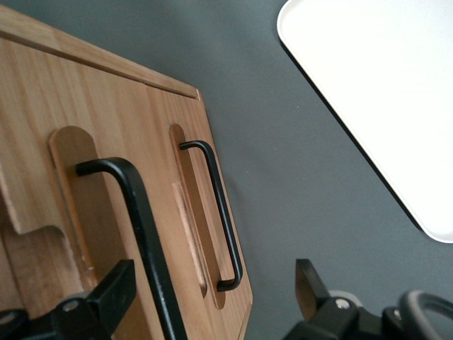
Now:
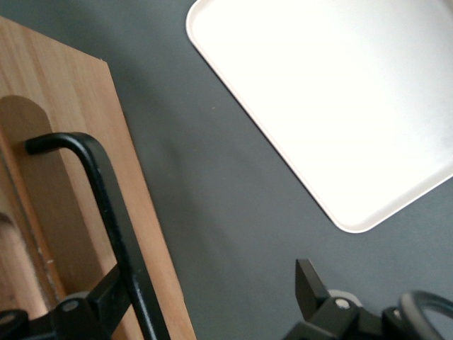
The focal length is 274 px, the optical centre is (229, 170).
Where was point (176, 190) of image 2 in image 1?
[253, 188]
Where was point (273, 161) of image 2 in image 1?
[358, 163]
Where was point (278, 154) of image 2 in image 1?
[364, 156]
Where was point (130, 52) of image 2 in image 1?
[216, 50]
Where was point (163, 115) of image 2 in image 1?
[245, 113]
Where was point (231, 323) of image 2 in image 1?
hidden
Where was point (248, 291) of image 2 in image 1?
hidden
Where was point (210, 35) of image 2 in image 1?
[300, 33]
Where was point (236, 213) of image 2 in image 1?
[314, 215]
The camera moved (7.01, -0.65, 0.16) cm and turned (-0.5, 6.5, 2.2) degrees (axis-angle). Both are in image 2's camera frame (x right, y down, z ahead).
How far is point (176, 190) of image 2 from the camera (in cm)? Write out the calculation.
Same point in image 1: (253, 188)
Lens distortion: small
With the camera's turn undone = (253, 188) rotated by (0.5, -6.5, -2.2) degrees = (222, 185)
Parallax in x = 222 − 176 = 46 px
Pixels from centre = 222 − 229 = -7 px
Depth = (focal length × move right − pixels from centre × move ahead) / parallax = (274 × 7.01 − (-7) × 0.16) / 46 = (1920.74 − (-1.12)) / 46 = 1921.86 / 46 = 41.8 cm
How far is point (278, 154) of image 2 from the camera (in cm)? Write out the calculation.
Same point in image 1: (364, 156)
Lens distortion: small
With the camera's turn undone = (364, 156) rotated by (0.5, -6.5, -2.2) degrees = (327, 150)
Parallax in x = 327 − 278 = 49 px
Pixels from centre = 327 − 229 = 98 px
Depth = (focal length × move right − pixels from centre × move ahead) / parallax = (274 × 7.01 − 98 × 0.16) / 49 = (1920.74 − 15.68) / 49 = 1905.06 / 49 = 38.9 cm
